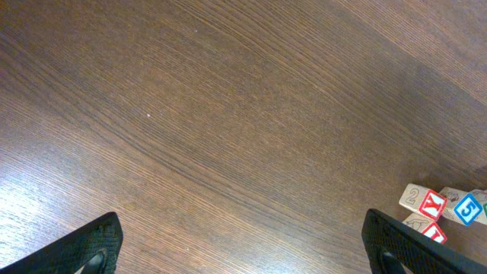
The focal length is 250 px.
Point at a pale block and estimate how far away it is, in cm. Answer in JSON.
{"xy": [420, 200], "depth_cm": 28.8}
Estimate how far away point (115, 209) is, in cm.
27.1
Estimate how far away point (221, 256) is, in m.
0.288
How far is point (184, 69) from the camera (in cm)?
27.5
